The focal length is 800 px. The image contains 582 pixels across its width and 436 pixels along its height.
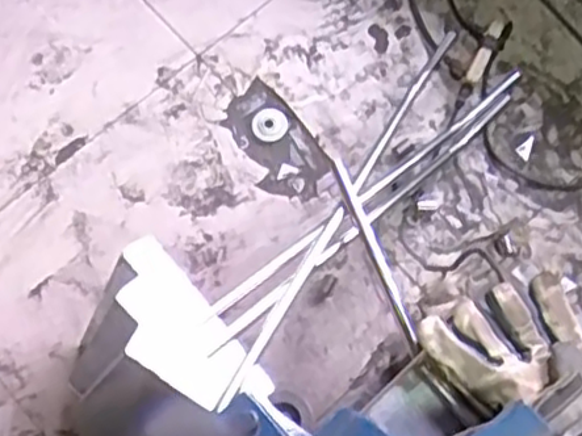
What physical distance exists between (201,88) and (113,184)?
8.71 inches

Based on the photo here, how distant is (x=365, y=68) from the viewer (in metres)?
1.379

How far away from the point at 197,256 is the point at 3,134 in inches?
15.34

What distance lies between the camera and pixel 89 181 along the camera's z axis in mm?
1327

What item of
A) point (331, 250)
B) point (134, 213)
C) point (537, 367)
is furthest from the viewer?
point (134, 213)

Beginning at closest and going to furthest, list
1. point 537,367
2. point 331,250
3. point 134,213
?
point 537,367
point 331,250
point 134,213

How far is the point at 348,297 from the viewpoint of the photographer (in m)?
1.290

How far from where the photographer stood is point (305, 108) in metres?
1.358

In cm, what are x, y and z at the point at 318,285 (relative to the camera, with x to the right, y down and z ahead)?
(4.4, 10.8, 128.6)

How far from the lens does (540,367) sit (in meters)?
0.709

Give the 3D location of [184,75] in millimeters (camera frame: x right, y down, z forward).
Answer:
(-181, -243, 1359)

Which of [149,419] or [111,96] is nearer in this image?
[149,419]

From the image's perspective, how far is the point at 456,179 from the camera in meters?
1.335

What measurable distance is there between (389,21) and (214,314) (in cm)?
64.9

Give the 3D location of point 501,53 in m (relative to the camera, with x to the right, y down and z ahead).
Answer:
(0.355, -0.279, 1.374)

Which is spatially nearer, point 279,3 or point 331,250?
point 331,250

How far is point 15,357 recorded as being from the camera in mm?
1236

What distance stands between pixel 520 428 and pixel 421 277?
819mm

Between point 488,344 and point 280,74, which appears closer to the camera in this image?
point 488,344

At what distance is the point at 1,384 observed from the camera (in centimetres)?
123.0

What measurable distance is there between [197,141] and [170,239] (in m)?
0.176

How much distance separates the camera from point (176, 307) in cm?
100.5

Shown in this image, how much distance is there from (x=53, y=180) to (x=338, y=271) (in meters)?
0.496
